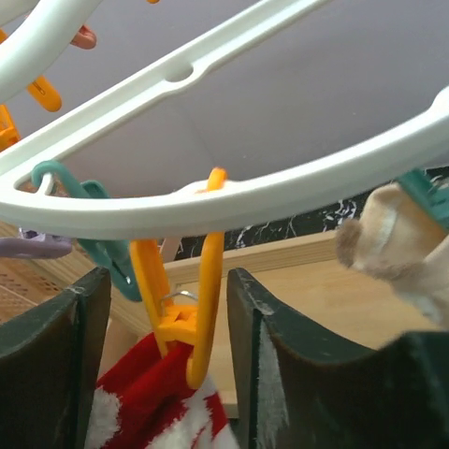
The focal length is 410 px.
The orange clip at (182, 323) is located three centimetres from the end effector's fingertips.
